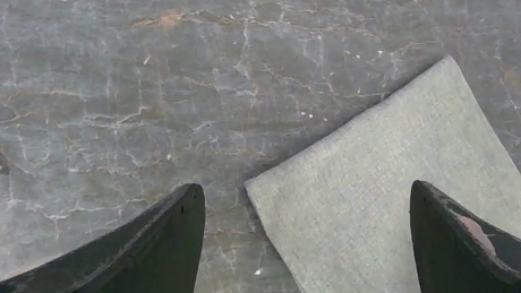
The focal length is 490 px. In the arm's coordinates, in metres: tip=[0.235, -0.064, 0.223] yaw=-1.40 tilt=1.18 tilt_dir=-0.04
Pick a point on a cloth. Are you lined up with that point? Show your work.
Cloth: pixel (332, 199)
Going straight down, the gripper lands at: (164, 231)
Offset right in the image ≈ 0.132 m
Offset up in the image ≈ 0.028 m
Image right, in the arm's axes = (cos(yaw), sin(yaw)) = (cos(-1.40), sin(-1.40)) = (0.170, -0.985)
Image up, in the arm's axes = (-sin(yaw), cos(yaw)) = (0.985, 0.170)
Move = offset right × image right + offset up × image up = 0.132 × (0.170, -0.985) + 0.028 × (0.985, 0.170) = (0.050, -0.125) m
Goal = tip + move = (0.235, -0.064) + (0.050, -0.125) = (0.285, -0.189) m
Distance to move = √(0.050² + (-0.125)²) = 0.135 m
Lined up (within 0.02 m)? 0.135 ≥ 0.02, so no
